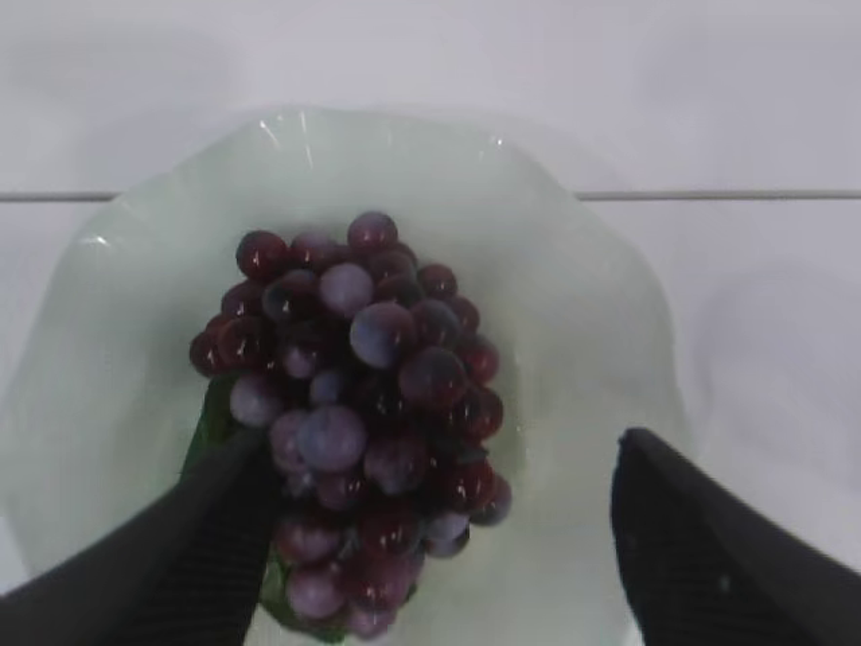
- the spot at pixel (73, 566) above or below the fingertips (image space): Below.
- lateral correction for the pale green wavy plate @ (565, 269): Right.
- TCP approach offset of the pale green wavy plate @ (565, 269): 13 centimeters.
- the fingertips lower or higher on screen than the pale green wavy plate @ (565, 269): Lower.
